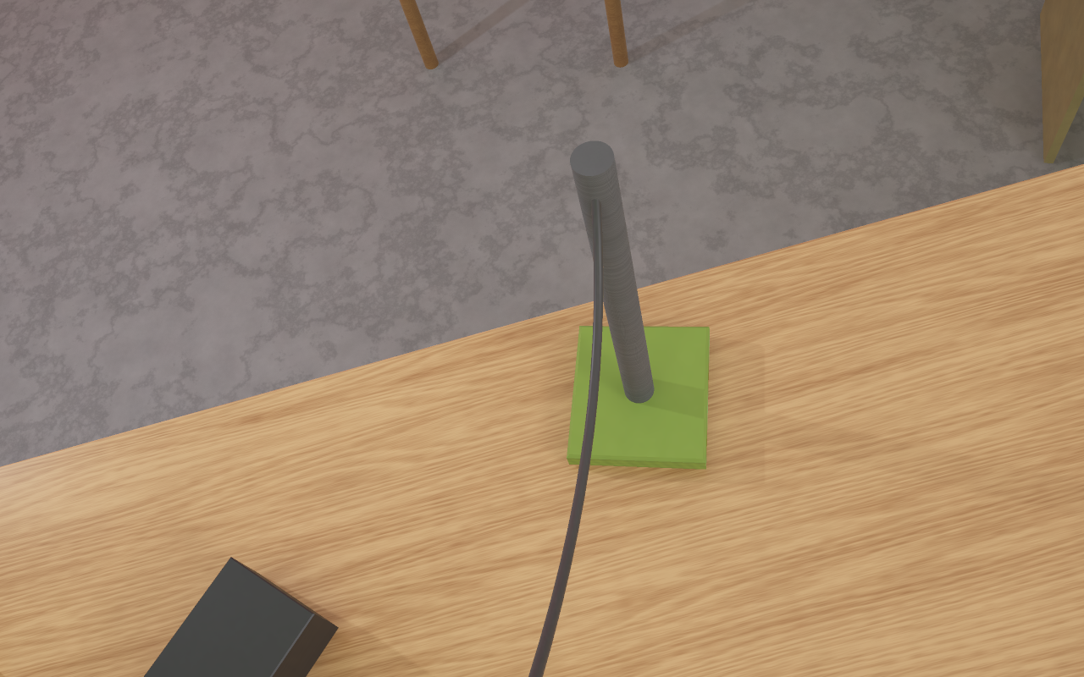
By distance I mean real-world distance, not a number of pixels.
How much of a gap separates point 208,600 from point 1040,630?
18.39 inches

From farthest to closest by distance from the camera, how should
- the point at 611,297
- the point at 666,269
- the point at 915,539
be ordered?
the point at 666,269 > the point at 915,539 > the point at 611,297

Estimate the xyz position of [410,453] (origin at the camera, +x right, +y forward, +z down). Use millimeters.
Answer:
(-87, 628, 76)

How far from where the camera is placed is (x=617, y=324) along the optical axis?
1.677 ft

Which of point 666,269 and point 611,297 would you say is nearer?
point 611,297

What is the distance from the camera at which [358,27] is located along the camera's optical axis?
198.0 cm

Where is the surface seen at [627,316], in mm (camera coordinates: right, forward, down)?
(45, 503, -12)

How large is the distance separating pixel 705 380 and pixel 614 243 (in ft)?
0.606

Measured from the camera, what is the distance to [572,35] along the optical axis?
1.860 m

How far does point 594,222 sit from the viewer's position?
0.417 m

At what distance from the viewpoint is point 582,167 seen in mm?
402

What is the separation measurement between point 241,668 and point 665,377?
0.304 metres

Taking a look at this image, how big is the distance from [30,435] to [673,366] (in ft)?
4.661

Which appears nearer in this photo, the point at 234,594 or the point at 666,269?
the point at 234,594

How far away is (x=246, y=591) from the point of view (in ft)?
1.835

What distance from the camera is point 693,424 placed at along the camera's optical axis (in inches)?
23.08

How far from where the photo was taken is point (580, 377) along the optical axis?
24.21 inches

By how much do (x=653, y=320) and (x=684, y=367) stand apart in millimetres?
51

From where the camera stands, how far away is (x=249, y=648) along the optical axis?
1.780 ft

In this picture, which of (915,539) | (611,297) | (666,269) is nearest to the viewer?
(611,297)

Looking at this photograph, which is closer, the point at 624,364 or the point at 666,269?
the point at 624,364

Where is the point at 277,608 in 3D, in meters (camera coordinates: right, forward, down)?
(-0.153, 0.551, 0.157)

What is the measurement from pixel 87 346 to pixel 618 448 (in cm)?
141.5
